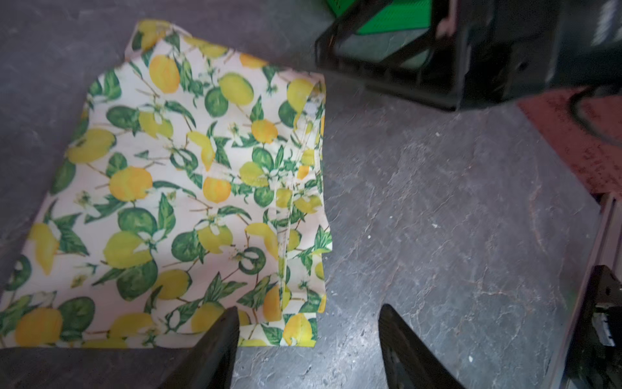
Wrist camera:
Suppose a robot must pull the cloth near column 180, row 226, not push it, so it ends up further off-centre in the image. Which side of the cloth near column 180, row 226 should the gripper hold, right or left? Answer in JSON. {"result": "left"}
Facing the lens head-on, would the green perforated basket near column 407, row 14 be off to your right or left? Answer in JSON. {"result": "left"}
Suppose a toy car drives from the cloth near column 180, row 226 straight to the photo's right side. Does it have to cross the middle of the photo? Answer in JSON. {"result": "yes"}
